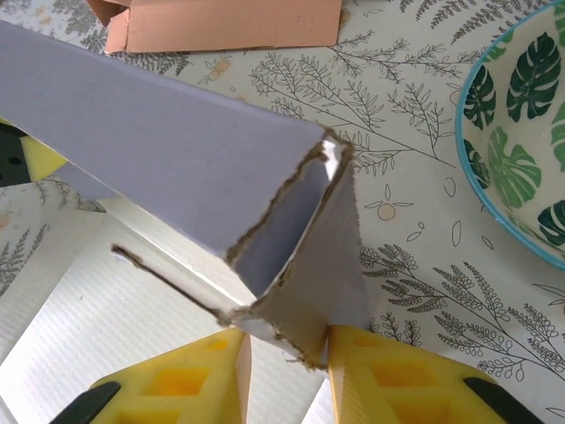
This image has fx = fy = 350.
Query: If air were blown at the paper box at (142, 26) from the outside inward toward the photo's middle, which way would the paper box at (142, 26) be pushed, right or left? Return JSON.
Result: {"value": "right"}
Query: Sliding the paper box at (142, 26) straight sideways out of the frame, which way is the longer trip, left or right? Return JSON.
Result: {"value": "right"}
